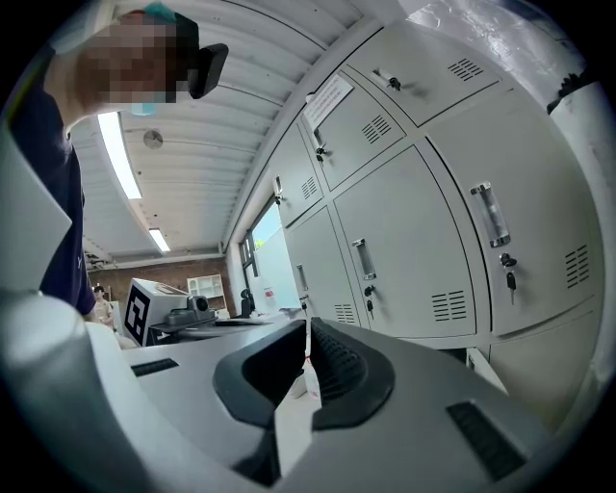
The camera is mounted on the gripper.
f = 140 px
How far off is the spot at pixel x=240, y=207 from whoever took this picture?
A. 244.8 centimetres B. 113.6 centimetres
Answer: A.
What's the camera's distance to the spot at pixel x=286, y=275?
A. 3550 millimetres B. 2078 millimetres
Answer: B.
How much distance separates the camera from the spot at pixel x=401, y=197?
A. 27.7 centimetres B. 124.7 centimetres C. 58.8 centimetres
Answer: A.
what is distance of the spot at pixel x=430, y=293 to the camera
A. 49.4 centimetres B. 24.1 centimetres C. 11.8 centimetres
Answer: B.
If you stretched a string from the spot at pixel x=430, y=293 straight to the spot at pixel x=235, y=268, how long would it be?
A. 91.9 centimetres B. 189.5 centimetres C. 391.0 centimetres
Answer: C.
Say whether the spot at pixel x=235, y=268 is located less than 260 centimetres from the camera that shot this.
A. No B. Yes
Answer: A.
